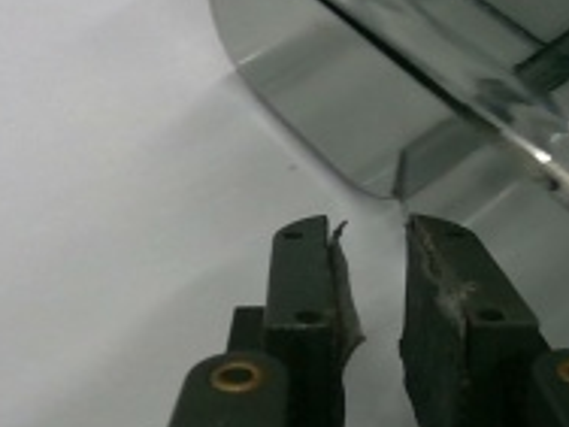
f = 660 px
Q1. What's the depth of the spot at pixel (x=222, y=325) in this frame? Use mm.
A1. 125 millimetres

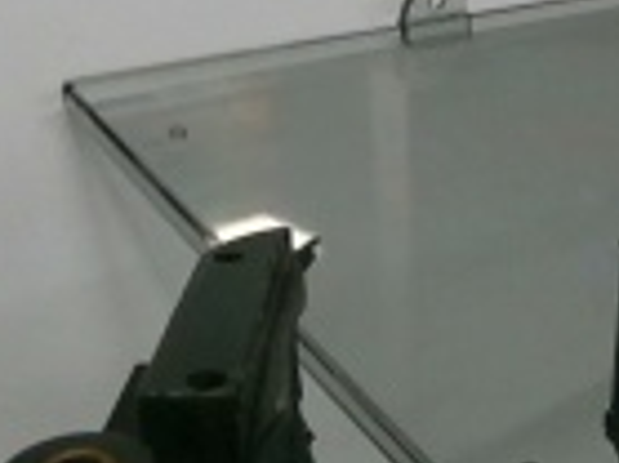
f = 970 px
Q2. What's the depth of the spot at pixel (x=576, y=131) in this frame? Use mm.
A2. 216 millimetres

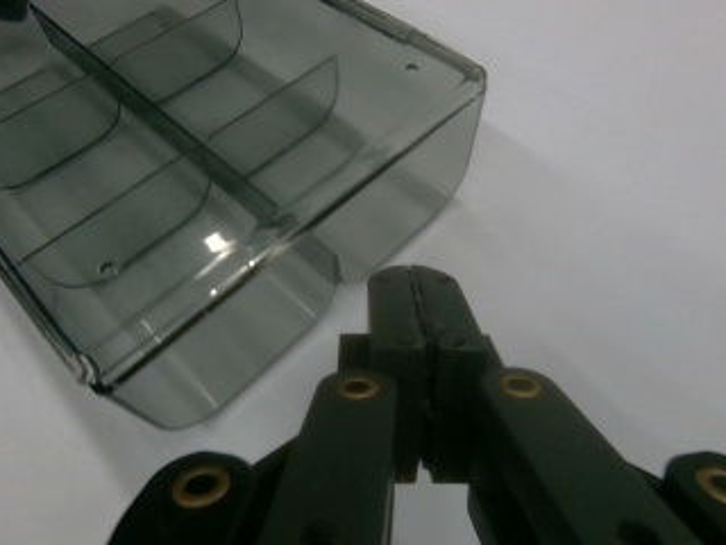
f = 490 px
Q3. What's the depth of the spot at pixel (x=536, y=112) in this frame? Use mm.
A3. 195 millimetres

